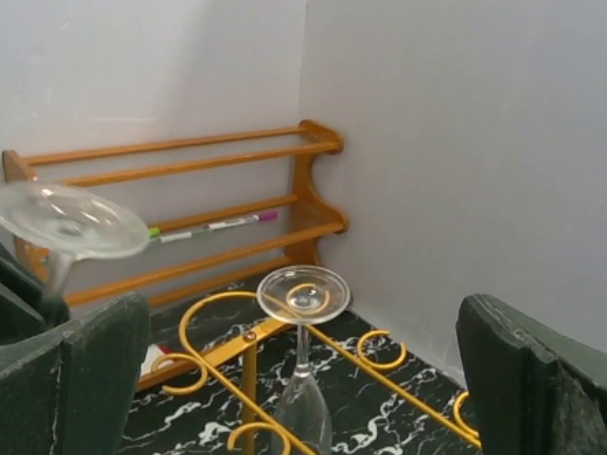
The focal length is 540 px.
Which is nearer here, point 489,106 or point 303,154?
point 489,106

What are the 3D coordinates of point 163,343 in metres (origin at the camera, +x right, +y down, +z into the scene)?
(-0.216, 0.180, 0.843)

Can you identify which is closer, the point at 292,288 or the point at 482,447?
the point at 482,447

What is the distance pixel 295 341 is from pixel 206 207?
0.272 m

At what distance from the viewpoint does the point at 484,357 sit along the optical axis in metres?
0.126

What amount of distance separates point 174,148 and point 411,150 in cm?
35.7

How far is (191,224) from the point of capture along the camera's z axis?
0.882m

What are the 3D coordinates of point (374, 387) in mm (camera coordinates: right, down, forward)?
(108, 241, 804)

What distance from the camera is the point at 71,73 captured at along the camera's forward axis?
70.2cm

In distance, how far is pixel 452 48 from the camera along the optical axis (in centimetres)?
73.5

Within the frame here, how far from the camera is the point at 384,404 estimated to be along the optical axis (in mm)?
774

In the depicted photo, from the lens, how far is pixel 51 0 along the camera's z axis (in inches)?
25.76

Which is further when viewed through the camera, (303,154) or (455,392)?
(303,154)

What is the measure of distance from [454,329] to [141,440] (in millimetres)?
484

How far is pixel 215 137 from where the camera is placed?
862mm

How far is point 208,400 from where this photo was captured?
75.0cm

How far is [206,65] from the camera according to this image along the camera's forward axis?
0.821 meters

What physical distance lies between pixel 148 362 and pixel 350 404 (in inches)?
11.54

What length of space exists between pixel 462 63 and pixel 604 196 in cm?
25.7

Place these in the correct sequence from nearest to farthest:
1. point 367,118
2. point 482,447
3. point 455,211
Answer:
1. point 482,447
2. point 455,211
3. point 367,118

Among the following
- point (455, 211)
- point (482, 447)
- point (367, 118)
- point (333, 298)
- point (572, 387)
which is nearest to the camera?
point (572, 387)

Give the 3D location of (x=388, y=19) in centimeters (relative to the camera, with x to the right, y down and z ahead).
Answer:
(12.6, -30.6, 79.7)

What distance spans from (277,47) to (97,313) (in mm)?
828
